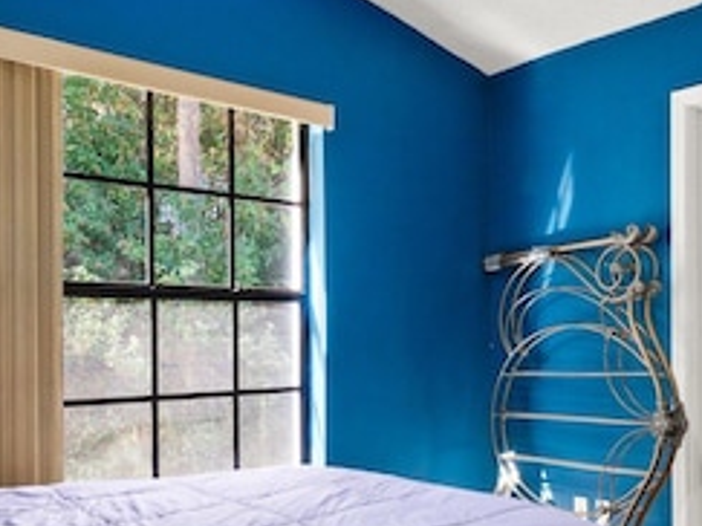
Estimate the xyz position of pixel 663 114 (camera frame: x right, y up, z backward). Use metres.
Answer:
(1.30, 0.61, -3.31)

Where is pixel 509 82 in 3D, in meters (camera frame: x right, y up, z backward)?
(0.80, 0.87, -4.04)

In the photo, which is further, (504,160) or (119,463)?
(504,160)

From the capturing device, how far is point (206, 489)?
2.40 m

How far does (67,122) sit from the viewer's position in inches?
120

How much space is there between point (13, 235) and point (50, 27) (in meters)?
0.71

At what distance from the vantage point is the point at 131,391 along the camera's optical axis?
3.10 m

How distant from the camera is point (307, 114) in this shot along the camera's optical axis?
3.43m

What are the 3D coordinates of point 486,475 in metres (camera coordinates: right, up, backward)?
(0.68, -1.06, -3.93)

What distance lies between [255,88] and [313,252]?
2.28 feet

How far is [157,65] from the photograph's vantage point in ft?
10.2

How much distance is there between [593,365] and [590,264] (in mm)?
449

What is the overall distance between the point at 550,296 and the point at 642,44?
116 centimetres

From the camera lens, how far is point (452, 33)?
3.86 m

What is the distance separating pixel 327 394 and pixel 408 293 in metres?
0.62

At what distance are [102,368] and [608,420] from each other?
203cm

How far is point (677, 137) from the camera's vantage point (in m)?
3.22

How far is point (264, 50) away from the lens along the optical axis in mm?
3403

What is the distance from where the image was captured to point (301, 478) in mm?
2466
